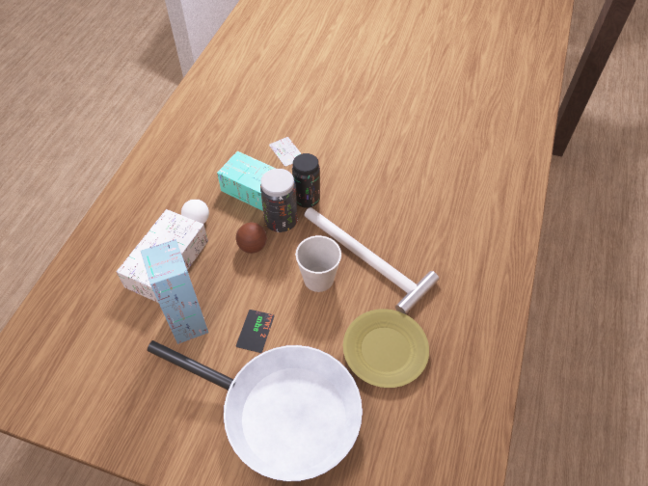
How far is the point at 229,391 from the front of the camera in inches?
40.51

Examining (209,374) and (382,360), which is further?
(382,360)

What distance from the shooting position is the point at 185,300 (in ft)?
3.368

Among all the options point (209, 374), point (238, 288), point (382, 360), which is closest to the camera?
point (209, 374)

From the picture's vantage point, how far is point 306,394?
3.505ft

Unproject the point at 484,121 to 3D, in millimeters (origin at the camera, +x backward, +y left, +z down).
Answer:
(-1494, -408, -308)

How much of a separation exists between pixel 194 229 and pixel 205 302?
0.154m

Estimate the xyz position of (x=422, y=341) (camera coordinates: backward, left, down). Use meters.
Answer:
(-1.121, -0.189, 0.190)

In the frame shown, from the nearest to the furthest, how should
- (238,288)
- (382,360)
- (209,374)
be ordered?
(209,374)
(382,360)
(238,288)

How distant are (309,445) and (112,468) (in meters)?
0.341

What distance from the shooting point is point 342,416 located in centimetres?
104.6

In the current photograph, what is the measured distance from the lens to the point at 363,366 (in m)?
1.094

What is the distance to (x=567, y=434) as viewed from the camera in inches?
64.41

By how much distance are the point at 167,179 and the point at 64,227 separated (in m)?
0.878

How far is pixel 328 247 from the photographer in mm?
1182

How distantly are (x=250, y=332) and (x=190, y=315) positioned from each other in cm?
13.2

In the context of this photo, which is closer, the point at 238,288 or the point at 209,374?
the point at 209,374

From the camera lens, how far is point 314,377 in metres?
1.088

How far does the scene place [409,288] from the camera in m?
1.180

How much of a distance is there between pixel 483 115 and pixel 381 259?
0.549m

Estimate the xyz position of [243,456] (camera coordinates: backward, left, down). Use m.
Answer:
(-0.969, 0.134, 0.356)

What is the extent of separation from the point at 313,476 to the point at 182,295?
1.228 feet
